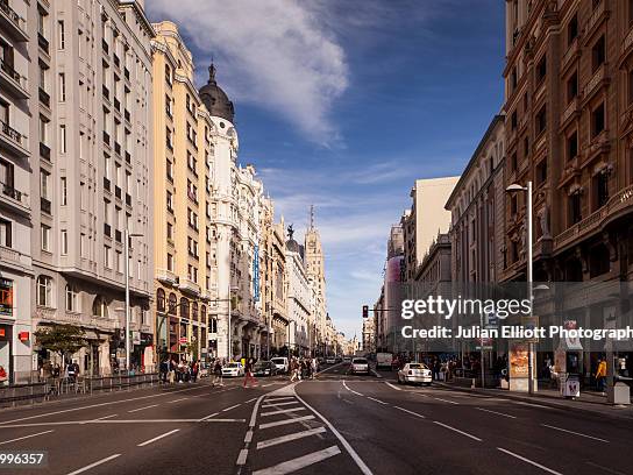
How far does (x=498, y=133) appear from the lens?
63.8 m

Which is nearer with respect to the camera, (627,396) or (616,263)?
(627,396)

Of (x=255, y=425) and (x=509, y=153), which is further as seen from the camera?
(x=509, y=153)

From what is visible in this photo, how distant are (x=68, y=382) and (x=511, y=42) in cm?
4176

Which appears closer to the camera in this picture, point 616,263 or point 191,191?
point 616,263

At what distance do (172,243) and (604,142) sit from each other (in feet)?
150

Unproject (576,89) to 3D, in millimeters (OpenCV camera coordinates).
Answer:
(14960, -8533, 41859)

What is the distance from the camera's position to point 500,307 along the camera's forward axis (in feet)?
181

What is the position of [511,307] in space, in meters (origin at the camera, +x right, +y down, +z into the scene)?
(14.06, 5.08, 52.55)

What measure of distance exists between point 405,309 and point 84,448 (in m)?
43.1

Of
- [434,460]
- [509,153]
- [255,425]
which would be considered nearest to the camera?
[434,460]

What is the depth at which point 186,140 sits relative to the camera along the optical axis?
252ft

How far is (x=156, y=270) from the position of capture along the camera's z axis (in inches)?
2621

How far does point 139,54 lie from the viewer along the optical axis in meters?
62.6

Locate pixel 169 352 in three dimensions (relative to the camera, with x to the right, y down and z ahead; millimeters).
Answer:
(-13718, 10685, 68197)

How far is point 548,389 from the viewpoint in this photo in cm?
3969

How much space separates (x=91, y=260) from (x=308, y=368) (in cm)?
2402

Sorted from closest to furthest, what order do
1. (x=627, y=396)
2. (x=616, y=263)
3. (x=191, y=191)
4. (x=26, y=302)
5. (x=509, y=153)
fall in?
(x=627, y=396) → (x=616, y=263) → (x=26, y=302) → (x=509, y=153) → (x=191, y=191)

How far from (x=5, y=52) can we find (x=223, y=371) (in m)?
38.2

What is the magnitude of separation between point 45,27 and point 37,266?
15187mm

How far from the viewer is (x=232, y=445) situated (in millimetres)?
15314

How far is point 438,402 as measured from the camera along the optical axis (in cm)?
3016

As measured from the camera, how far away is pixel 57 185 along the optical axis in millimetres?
45814
